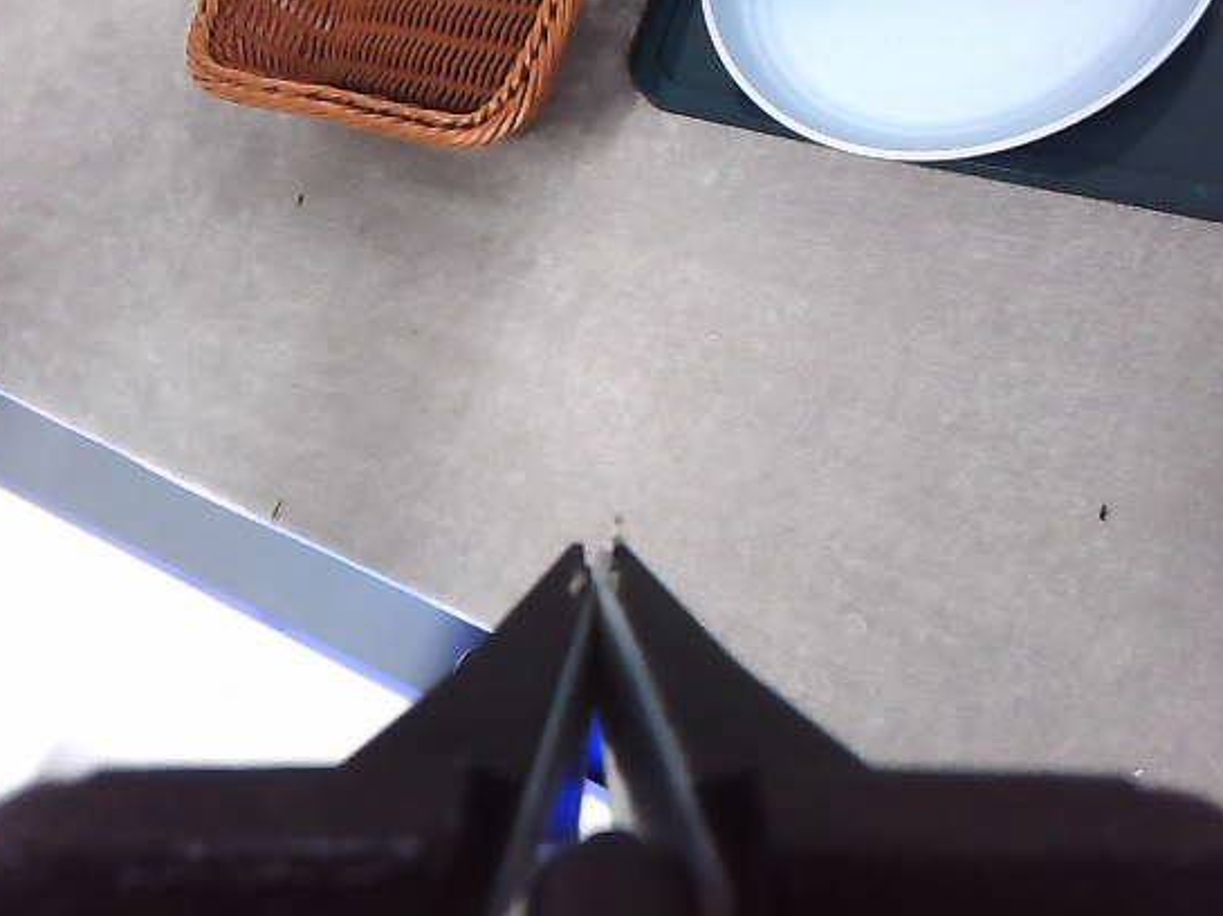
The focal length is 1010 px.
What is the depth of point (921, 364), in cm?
39.1
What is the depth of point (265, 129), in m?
0.543
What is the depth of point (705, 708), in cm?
8.8
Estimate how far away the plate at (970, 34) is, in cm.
37.5
